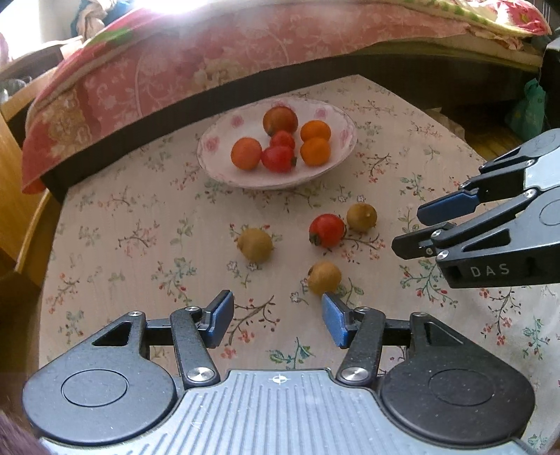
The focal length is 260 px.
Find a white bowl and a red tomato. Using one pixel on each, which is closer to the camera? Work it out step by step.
White bowl: at (341, 154), depth: about 25.4 cm
Red tomato: at (326, 230), depth: about 20.5 cm
Compare the depths: 20.5 < 25.4
Closer: red tomato
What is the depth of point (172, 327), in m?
0.092
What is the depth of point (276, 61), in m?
0.350
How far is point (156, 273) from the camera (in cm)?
22.5
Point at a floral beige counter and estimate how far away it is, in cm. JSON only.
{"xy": [140, 224], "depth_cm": 26.6}
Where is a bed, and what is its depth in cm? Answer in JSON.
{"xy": [245, 53], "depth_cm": 32.9}
